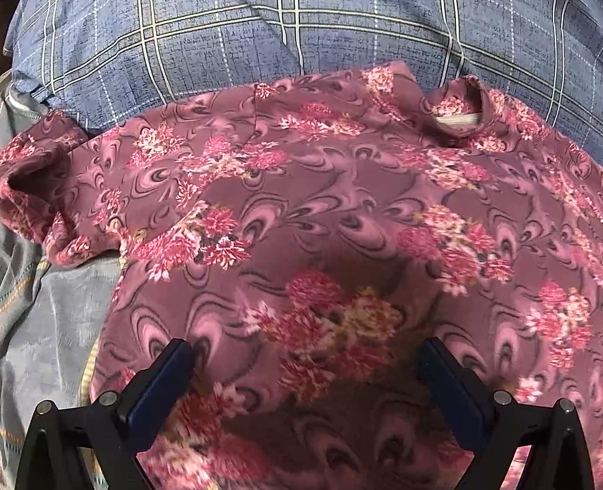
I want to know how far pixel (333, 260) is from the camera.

12.7 cm.

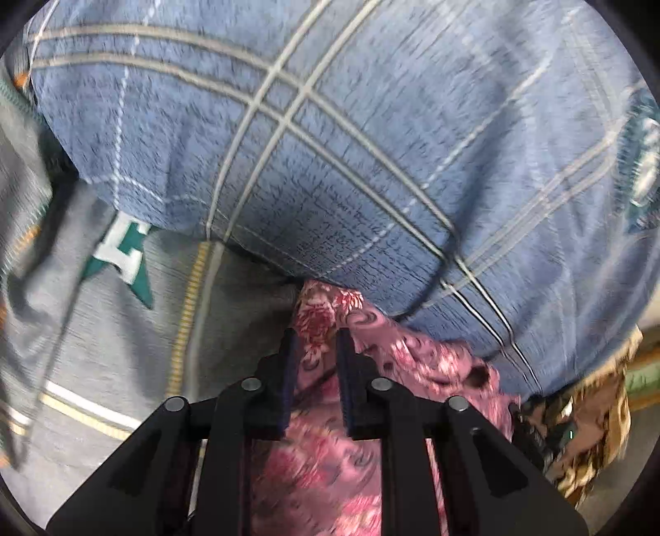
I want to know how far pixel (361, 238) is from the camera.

13.0 cm.

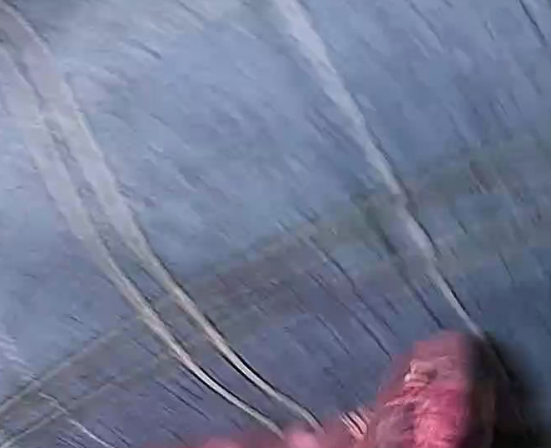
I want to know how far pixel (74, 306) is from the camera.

15.5 cm.

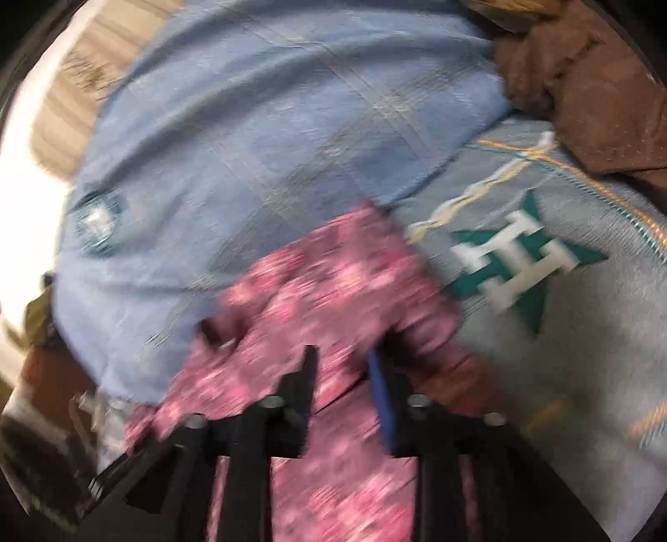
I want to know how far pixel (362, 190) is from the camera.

24.6 cm.

